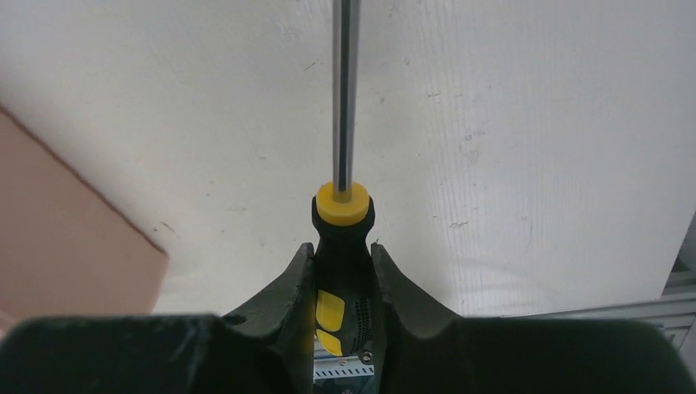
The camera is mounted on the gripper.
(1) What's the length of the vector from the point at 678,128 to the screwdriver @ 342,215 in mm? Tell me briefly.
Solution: Roughly 302 mm in a straight line.
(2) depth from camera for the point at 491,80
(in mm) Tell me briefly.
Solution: About 253 mm.
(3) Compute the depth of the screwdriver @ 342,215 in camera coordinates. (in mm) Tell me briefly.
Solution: Roughly 118 mm.
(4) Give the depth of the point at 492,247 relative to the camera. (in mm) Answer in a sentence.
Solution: It's 362 mm away.
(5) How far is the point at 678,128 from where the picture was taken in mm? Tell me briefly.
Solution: Roughly 269 mm.
